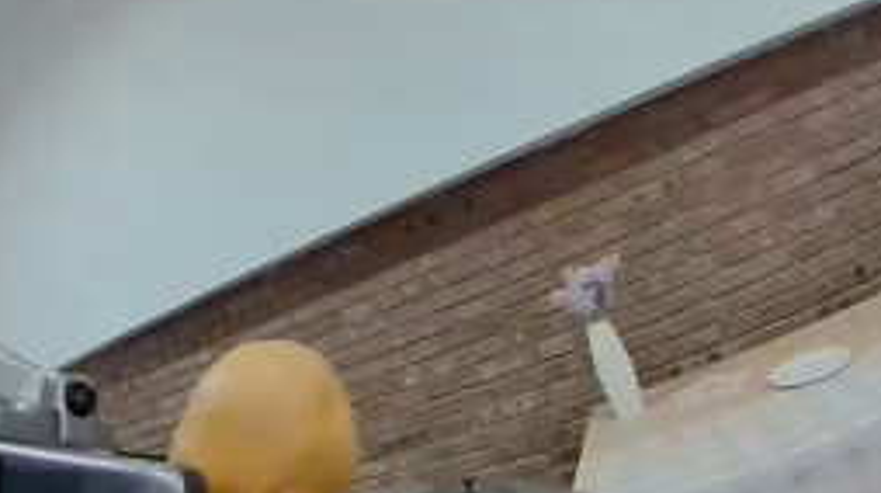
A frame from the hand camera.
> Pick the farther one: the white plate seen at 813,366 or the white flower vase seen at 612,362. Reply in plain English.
The white flower vase is farther.
